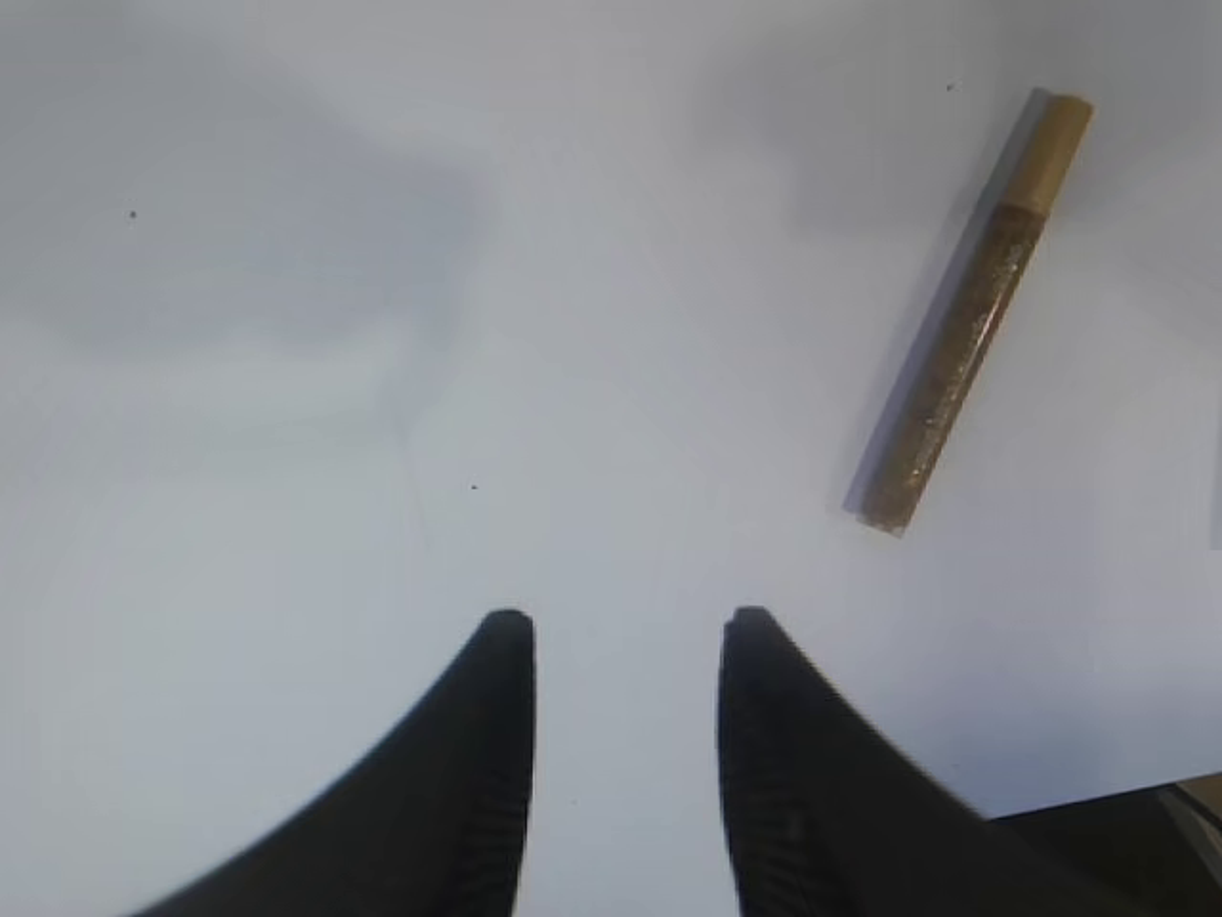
Query: How much is the width of the gold glue stick?
Result: 1.4 centimetres
Query: Can you estimate how long the gold glue stick is?
A. 3.8 centimetres B. 13.0 centimetres C. 7.0 centimetres D. 24.0 centimetres
Result: B.
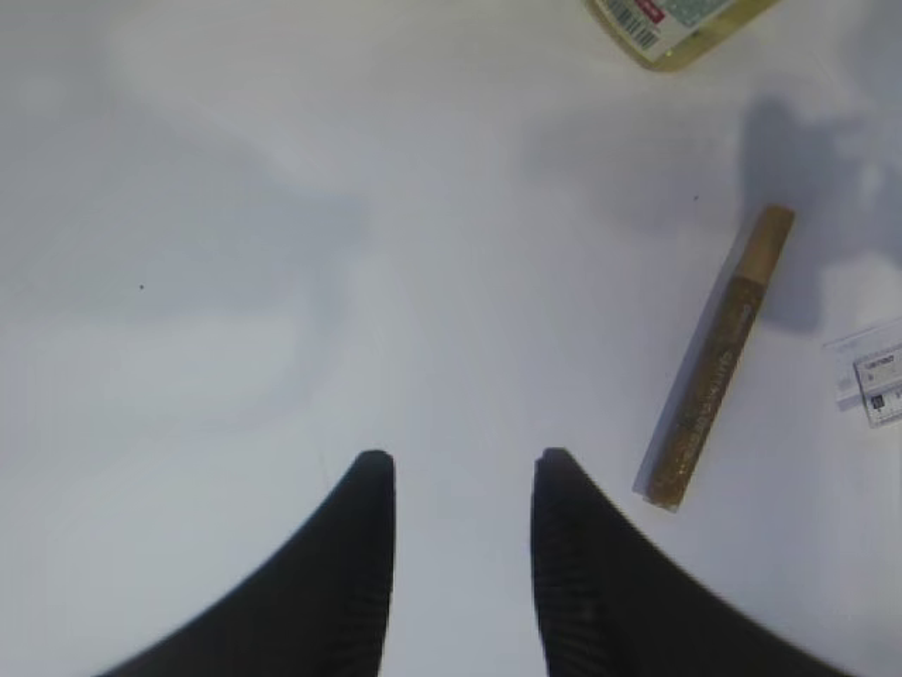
Query: Can you estimate how long the gold glue is?
A. 3.8 centimetres B. 13.0 centimetres C. 7.0 centimetres
Result: B.
